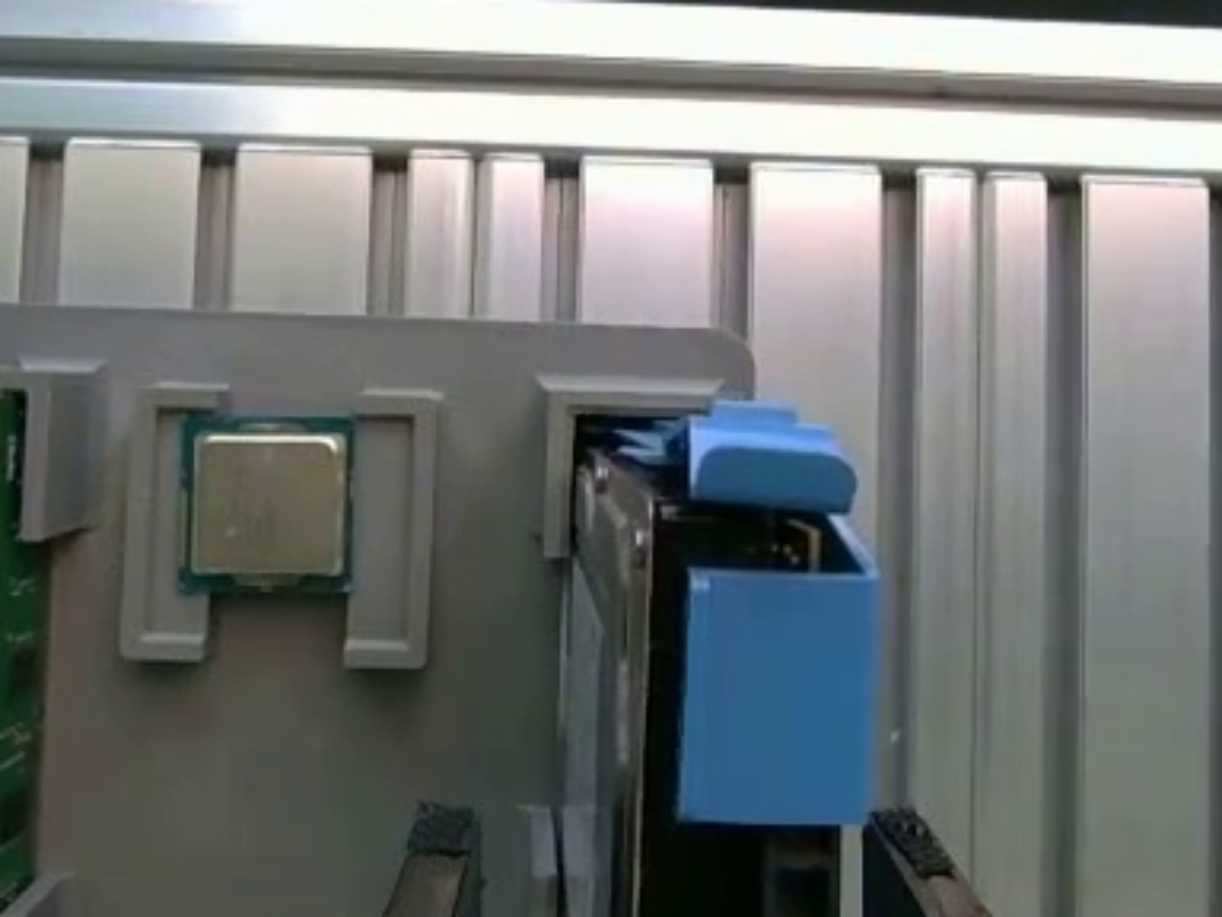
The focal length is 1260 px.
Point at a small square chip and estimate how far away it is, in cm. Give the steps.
Pixel: (262, 479)
Opposite edges: (265, 589), (269, 420)
Size in the image = √((269 - 265)² + (589 - 420)²) = 169 px
True size ≈ 3.5 cm
Depth = focal length × true size / size in the image = 1260 × 3.5 / 169 = 26.1 cm
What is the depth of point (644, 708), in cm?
13.4
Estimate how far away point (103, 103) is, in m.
0.288
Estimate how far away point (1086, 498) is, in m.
0.293
